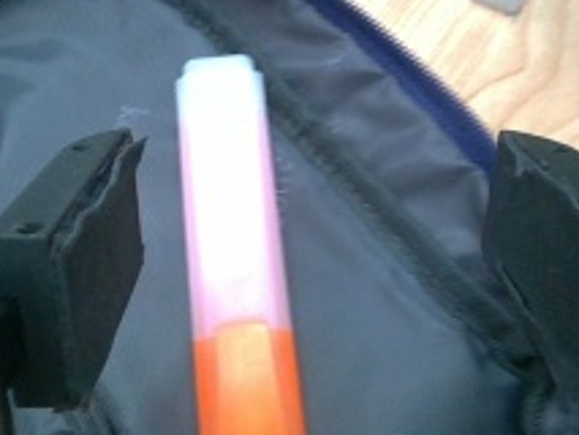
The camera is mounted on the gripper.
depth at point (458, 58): 8.2 inches
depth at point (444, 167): 6.5 inches
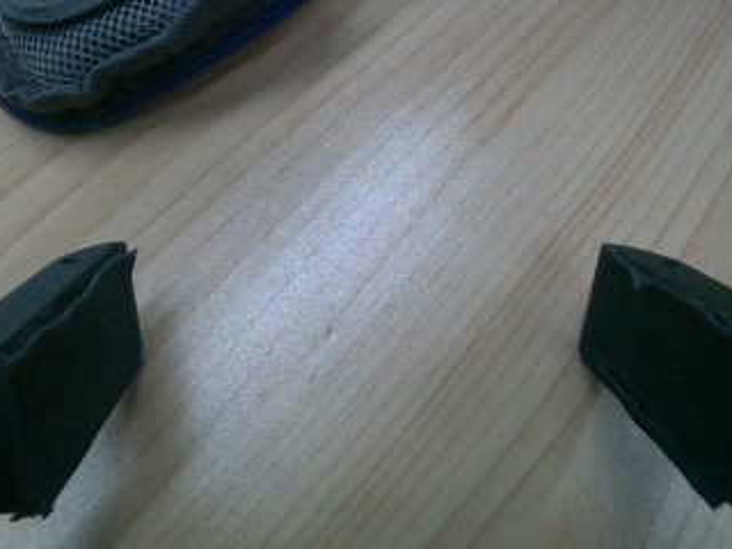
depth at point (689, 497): 3.7 inches
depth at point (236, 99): 4.8 inches
